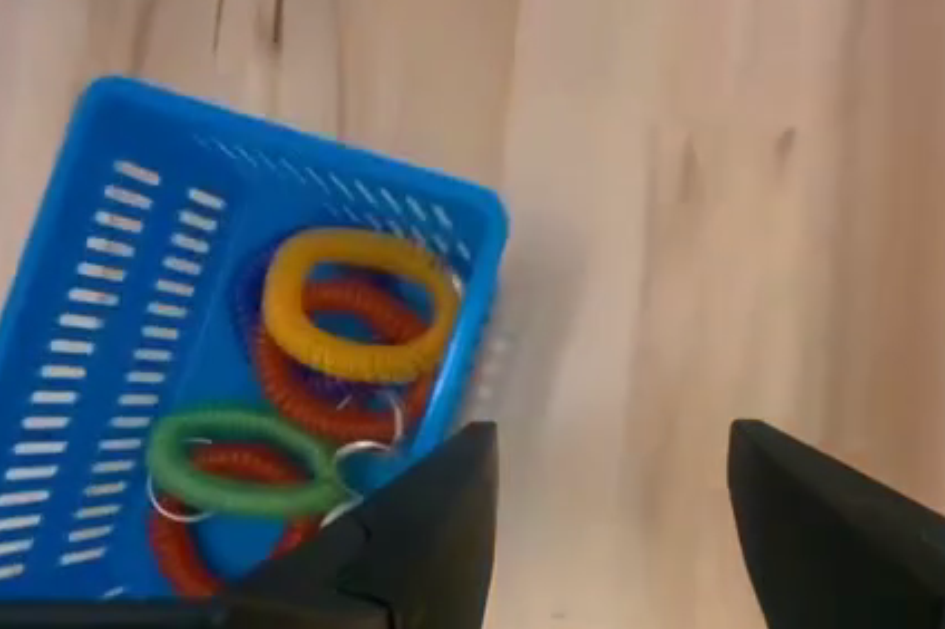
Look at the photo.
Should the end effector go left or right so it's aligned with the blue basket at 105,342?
I'm going with left.
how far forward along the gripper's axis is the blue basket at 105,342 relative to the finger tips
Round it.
The blue basket at 105,342: 9 centimeters.
